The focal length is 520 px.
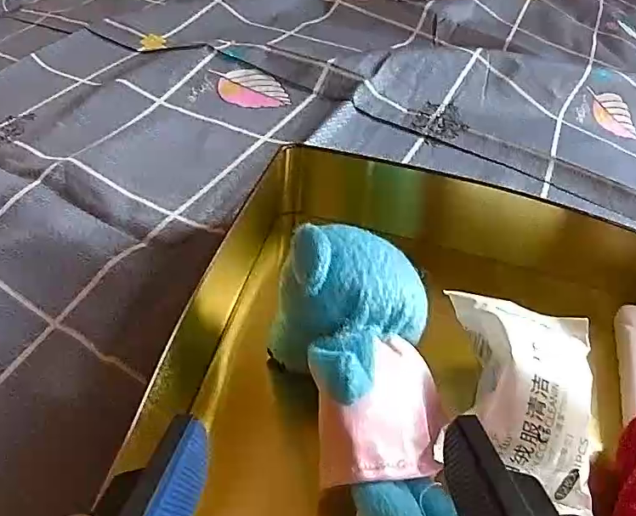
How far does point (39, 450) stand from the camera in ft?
0.662

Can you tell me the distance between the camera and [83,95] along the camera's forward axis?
0.410m

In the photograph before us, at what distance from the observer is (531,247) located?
29.2 cm

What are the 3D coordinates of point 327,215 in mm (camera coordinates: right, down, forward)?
(6, -25, 310)

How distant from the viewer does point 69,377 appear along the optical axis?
229mm

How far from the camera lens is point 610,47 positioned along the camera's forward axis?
0.592 m

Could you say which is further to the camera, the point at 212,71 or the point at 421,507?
the point at 212,71

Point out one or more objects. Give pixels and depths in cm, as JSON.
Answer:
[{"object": "gold tin tray", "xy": [252, 236], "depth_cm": 26.6}, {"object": "blue plush bear", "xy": [362, 338], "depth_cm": 19.0}, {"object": "white wipes packet", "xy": [541, 381], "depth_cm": 18.2}]

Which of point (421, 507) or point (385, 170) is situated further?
point (385, 170)

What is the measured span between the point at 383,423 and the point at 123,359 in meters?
0.135

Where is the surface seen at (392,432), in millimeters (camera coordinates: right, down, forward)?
(26, 60, 173)

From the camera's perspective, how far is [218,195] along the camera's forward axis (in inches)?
13.21

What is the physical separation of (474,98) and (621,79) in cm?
18.8

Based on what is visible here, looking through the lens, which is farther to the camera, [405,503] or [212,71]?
[212,71]

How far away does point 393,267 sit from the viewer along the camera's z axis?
21.2 cm

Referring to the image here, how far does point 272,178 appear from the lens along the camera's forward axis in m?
0.278

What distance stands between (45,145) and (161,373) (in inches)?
10.39

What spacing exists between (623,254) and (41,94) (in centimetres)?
47.7
